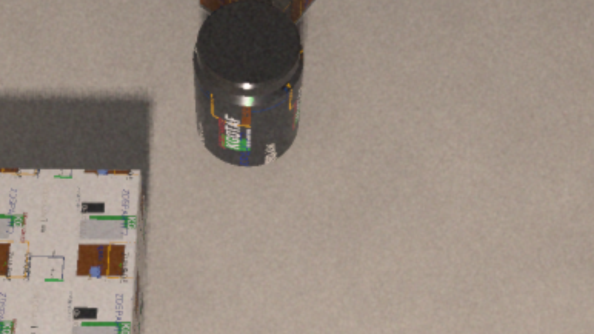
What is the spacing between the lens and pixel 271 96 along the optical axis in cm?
85.8

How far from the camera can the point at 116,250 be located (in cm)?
82.8

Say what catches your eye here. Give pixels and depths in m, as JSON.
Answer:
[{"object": "jar", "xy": [248, 82], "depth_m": 0.842}, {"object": "box", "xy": [10, 327], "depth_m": 0.800}]

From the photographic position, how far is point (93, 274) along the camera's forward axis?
819mm

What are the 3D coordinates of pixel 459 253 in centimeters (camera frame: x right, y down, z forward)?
(11.8, 6.3, 91.7)

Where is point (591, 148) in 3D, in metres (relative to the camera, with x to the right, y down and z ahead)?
(0.225, -0.014, 0.962)

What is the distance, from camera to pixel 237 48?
33.61 inches

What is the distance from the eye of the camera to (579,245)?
36.38 inches

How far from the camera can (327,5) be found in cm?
101.3

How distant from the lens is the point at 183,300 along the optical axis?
0.89 m

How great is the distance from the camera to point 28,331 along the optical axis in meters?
0.80
